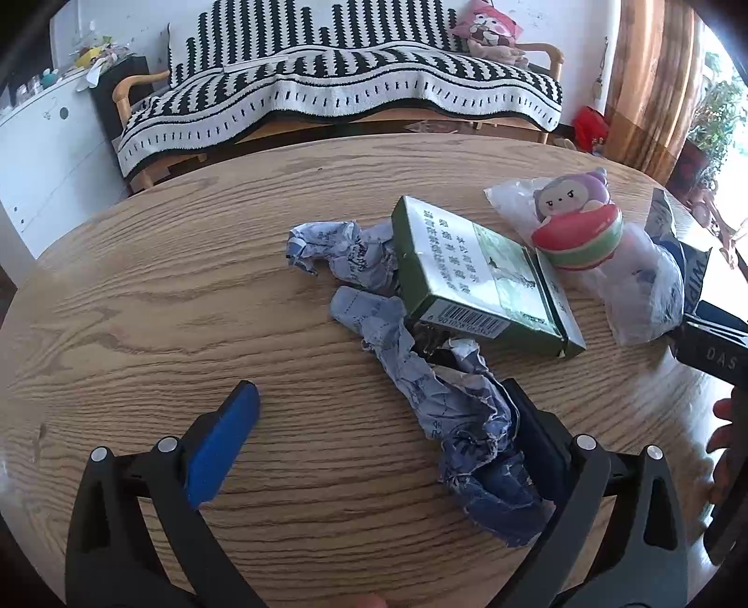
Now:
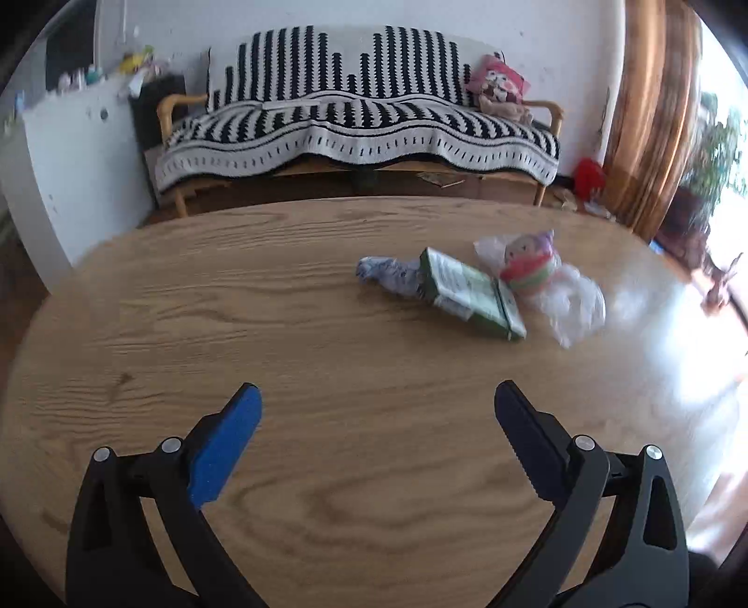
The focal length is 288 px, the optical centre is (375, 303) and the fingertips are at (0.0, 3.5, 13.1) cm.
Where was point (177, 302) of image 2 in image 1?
[84, 322]
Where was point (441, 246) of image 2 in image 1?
[433, 195]
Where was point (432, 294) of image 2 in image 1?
[420, 292]
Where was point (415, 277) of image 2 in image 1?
[383, 256]
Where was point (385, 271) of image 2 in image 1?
[334, 245]
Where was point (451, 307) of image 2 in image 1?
[465, 317]
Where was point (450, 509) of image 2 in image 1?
out of view
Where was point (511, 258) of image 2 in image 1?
[550, 212]
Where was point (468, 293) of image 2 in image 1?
[493, 284]
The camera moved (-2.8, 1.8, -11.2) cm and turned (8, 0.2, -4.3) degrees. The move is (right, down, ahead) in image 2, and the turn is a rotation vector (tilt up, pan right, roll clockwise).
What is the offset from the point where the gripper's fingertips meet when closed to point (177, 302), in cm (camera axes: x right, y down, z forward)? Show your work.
In image 1: (84, 322)
Lens distortion: too large to triangulate
Depth ≈ 24.5 cm
Right of the camera ≈ -20.3 cm
Down from the camera ≈ -0.1 cm
From the fingertips = (right, down, depth) - fingertips = (-20.3, -0.1, 24.5) - (0.0, 3.5, 13.1) = (-20.3, -3.6, 11.4) cm
Between the fingers? no
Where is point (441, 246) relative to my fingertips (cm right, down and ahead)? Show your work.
In image 1: (433, 195)
Lens distortion: small
With the camera's turn undone = (433, 195) rotated by (-8, -0.2, 4.3) degrees = (436, 243)
Shift in x = 436 - 441 = -5 px, too small to triangulate
Depth ≈ 32.8 cm
Right of the camera ≈ 7.8 cm
Down from the camera ≈ -6.8 cm
From the fingertips = (right, down, depth) - fingertips = (7.8, -6.8, 32.8) - (0.0, 3.5, 13.1) = (7.8, -10.3, 19.7) cm
Between the fingers? no
